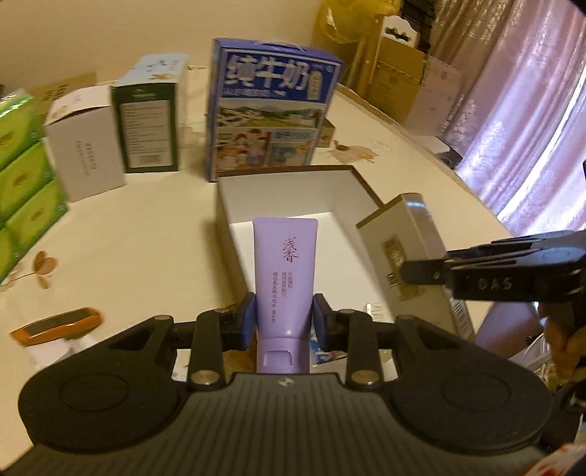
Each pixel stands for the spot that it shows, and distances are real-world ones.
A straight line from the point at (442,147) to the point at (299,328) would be 55 in long.
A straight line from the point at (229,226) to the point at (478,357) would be 12 in long.
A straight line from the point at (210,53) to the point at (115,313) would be 46 in long.
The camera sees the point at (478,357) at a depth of 2 in.
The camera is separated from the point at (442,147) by 47 in.
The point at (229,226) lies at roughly 13 in from the camera.
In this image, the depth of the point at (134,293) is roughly 14 in.
